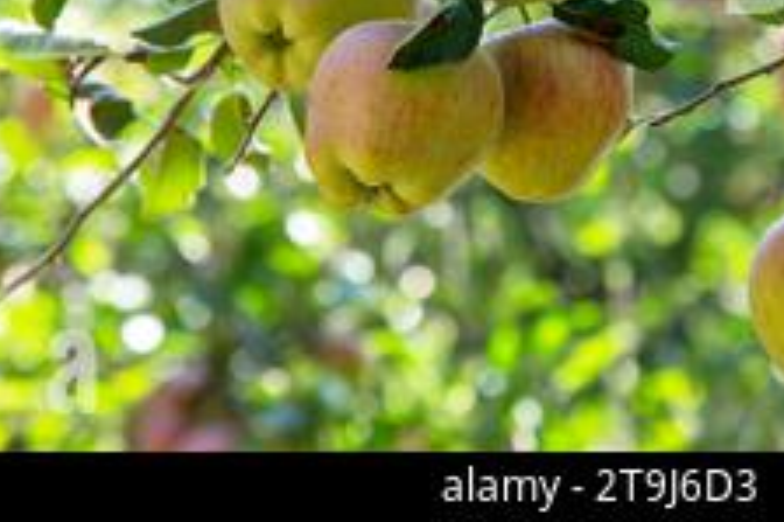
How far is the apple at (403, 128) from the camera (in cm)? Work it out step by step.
Edge pixels: (304, 116), (503, 116)
Real size ≈ 6.7 cm
Size in pixels = 503 − 304 = 199 px
Focal length ≈ 3620 px
Distance = focal length × real size ÷ size in pixels = 3620 × 6.7 ÷ 199 = 121.9 cm
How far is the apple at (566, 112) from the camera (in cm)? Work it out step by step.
Edge pixels: (551, 20), (551, 201)
Real size ≈ 6.3 cm
Size in pixels = 201 − 20 = 181 px
Distance = focal length × real size ÷ size in pixels = 3620 × 6.3 ÷ 181 = 126.0 cm
